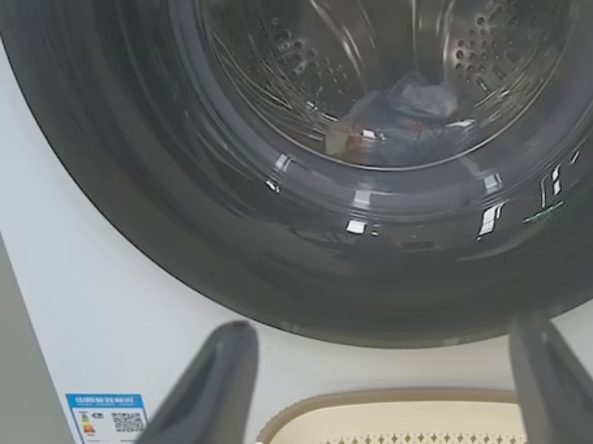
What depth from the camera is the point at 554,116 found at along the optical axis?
0.422 m

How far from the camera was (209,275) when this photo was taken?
0.464m

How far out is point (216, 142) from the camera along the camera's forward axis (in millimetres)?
452

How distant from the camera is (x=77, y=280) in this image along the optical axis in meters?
0.521

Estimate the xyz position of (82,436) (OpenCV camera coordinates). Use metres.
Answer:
(-0.193, 0.198, 0.620)

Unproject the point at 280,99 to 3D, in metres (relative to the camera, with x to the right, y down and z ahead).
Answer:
(-0.010, -0.087, 0.462)

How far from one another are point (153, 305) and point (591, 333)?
1.183 feet

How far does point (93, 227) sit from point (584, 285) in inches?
14.01

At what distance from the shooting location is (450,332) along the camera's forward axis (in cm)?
46.3

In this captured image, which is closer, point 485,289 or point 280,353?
point 485,289

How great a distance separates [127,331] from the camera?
545 mm

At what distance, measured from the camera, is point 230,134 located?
1.506 ft

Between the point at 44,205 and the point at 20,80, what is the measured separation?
0.117 m

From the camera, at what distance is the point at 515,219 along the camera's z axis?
17.10 inches

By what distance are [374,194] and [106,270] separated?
0.213 meters

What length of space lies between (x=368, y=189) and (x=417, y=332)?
0.113 metres

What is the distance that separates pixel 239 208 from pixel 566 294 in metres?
0.237

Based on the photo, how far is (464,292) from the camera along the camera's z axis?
17.46 inches

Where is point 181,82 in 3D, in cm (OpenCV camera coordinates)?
(-7.4, -9.1, 43.4)
